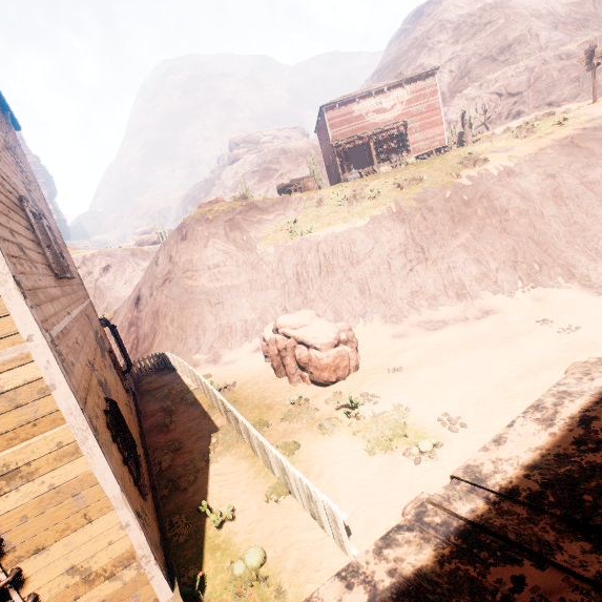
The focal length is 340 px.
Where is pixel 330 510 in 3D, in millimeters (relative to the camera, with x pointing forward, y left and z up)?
(5432, -480, -3462)

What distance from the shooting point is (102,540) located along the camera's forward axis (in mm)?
4097

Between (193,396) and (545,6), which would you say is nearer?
(193,396)

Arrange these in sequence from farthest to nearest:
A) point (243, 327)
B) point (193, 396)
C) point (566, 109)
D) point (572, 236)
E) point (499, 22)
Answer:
point (499, 22) → point (566, 109) → point (243, 327) → point (572, 236) → point (193, 396)

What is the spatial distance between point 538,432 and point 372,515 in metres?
5.12

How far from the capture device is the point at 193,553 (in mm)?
6323

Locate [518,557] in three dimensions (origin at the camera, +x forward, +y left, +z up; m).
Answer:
(1.42, -0.93, -1.10)

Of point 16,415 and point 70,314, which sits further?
point 70,314

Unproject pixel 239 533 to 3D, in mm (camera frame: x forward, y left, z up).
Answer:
(6506, 1249, -4661)

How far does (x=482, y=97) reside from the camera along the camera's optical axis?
43067mm

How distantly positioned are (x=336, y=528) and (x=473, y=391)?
17.9 ft

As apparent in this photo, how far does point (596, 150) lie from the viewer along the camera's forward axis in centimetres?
1610

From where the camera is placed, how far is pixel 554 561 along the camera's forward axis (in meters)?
1.34

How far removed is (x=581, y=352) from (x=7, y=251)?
12445mm

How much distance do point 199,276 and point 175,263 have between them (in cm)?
289

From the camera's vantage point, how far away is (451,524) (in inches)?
67.4

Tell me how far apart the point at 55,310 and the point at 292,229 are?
632 inches

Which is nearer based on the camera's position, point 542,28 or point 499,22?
point 542,28

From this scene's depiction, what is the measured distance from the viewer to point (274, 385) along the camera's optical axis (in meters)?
12.6

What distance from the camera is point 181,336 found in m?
20.0

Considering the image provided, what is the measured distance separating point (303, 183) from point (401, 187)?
11.1 meters

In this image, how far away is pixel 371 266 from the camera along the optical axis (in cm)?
1665

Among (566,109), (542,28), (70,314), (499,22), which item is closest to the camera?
(70,314)
